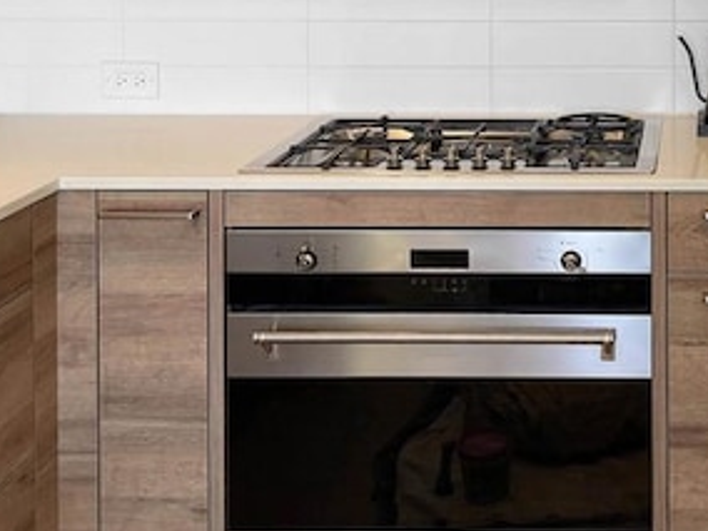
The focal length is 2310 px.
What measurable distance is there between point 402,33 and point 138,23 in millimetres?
536

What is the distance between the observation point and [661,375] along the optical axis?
390cm

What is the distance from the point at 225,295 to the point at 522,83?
37.3 inches

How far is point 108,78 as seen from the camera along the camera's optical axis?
185 inches

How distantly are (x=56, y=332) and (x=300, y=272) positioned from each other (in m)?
0.44

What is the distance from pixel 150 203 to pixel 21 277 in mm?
270

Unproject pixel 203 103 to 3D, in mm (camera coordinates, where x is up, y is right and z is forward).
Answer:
(328, -305, 4688)

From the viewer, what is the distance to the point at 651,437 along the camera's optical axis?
12.9ft

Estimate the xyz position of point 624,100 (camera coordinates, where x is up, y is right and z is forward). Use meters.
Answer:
(0.33, 0.54, 4.58)

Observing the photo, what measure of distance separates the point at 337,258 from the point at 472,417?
1.17 feet

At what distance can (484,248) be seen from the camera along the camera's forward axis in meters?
3.88

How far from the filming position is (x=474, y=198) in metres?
3.86

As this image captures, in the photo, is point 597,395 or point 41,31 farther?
point 41,31

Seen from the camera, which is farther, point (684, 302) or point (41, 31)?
point (41, 31)

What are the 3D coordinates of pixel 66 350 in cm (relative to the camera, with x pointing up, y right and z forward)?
(-14, -49, 401)

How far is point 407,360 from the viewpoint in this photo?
12.8 ft

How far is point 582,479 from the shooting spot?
3.96 metres

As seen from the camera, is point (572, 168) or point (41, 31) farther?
point (41, 31)

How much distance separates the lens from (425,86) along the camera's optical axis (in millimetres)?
4622

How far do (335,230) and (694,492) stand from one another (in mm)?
765

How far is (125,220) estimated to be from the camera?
3947mm
